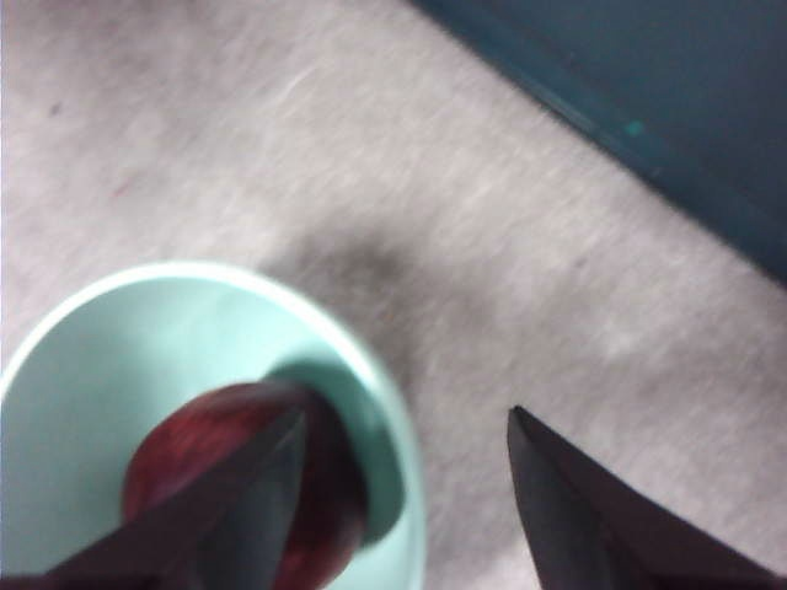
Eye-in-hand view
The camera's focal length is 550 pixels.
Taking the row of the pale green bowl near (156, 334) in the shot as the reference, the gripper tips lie below it.
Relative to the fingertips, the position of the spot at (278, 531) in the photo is lower.
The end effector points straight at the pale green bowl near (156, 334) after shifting 7 cm to the left and 0 cm up.
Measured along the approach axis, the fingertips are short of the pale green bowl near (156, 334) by 4 cm.
